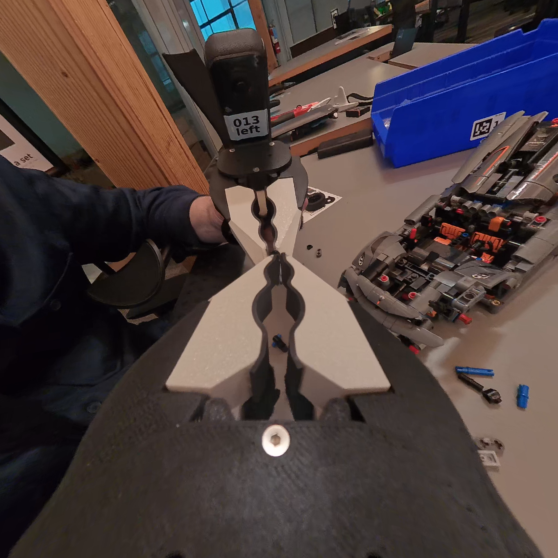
Does the spot at pixel (470, 305) lie farther from the camera than the black axle at pixel (480, 388)? Answer in JSON.

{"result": false}

Roughly how far is the spot at pixel (138, 55) from the black axle at pixel (480, 388) in the actual scene? [millimetres] Answer in JSON.

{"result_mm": 5371}

What distance separates the blue bin at pixel (452, 105) from the camera? [millimetres] Answer in JSON.

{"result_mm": 356}

From the camera, how far is the spot at pixel (138, 55)? [millimetres] Answer in JSON.

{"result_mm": 3567}

Along the viewing direction, how far away is the spot at pixel (362, 119)? [millimetres] Answer in JSON.

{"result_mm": 587}

The spot at pixel (155, 30) is less than 1500 millimeters from camera, true? Answer in JSON.

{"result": false}

Is the separation between the spot at pixel (187, 230) and the camera under 490 millimeters? Answer in JSON.

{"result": true}

